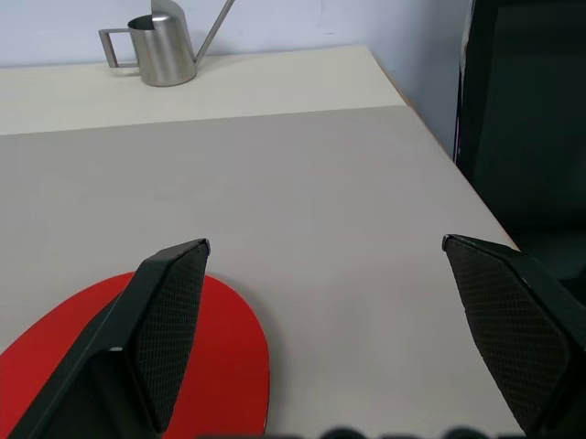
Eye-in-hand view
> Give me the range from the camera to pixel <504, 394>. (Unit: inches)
3.0 inches
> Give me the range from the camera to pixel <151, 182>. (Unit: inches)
13.7 inches
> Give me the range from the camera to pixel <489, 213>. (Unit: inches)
12.0 inches
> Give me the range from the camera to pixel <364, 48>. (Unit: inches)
24.9 inches
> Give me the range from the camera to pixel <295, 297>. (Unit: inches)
9.4 inches
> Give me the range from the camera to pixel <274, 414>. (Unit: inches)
7.4 inches
